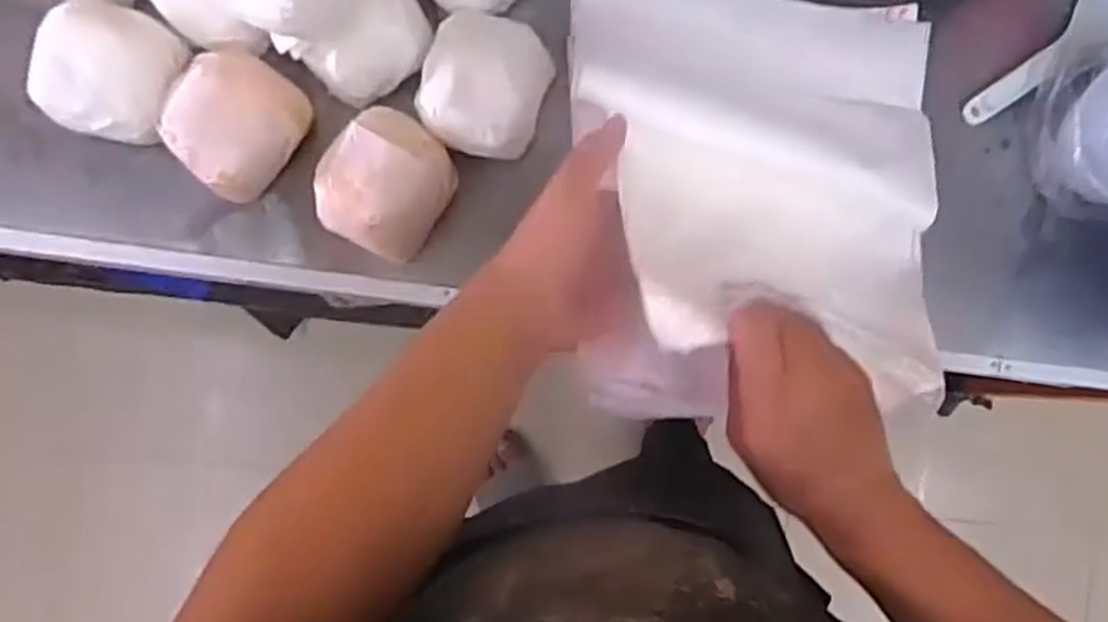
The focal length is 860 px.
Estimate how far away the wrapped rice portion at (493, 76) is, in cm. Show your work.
Endpoints: (506, 17), (460, 152)
Physical size ~ 9.2 cm
Size in pixels = sqrt((506 - 460)**2 + (152 - 17)**2) = 143 px
Depth = focal length * physical size / size in pixels = 860 * 9.2 / 143 = 55.3 cm
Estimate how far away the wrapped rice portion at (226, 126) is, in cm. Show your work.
Endpoints: (175, 83), (288, 163)
Physical size ~ 8.7 cm
Size in pixels = sqrt((288 - 175)**2 + (163 - 83)**2) = 138 px
Depth = focal length * physical size / size in pixels = 860 * 8.7 / 138 = 54.2 cm
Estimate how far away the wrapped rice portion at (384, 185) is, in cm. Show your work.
Endpoints: (419, 123), (346, 240)
Physical size ~ 8.9 cm
Size in pixels = sqrt((419 - 346)**2 + (240 - 123)**2) = 138 px
Depth = focal length * physical size / size in pixels = 860 * 8.9 / 138 = 55.5 cm
